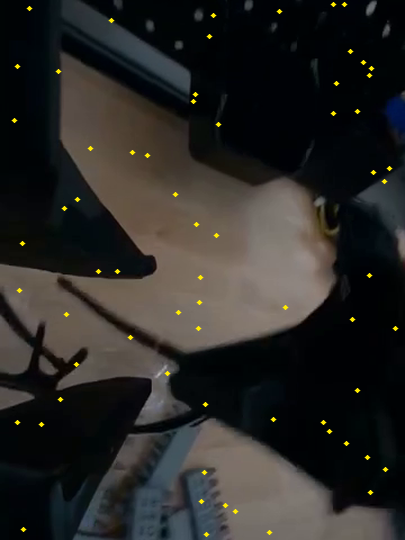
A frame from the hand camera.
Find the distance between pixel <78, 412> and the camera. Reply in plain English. Pixel <78, 412> appears at a camera distance of 7.9 centimeters.
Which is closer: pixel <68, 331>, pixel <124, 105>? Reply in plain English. Between pixel <68, 331> and pixel <124, 105>, the one closer to the camera is pixel <68, 331>.
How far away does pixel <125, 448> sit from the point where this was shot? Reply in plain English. Pixel <125, 448> appears at a camera distance of 23.9 centimeters.
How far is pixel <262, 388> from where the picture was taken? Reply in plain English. Looking through the camera, pixel <262, 388> is about 14.0 centimeters away.
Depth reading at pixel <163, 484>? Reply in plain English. In camera coordinates, pixel <163, 484> has a depth of 23.5 centimeters.
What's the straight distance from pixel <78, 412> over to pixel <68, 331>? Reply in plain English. Pixel <78, 412> and pixel <68, 331> sit about 18.2 centimeters from each other.
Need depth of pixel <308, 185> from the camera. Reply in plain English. Seen from the camera, pixel <308, 185> lies at a depth of 38.9 centimeters.
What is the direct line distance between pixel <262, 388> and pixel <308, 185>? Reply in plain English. Pixel <262, 388> and pixel <308, 185> sit about 29.6 centimeters from each other.
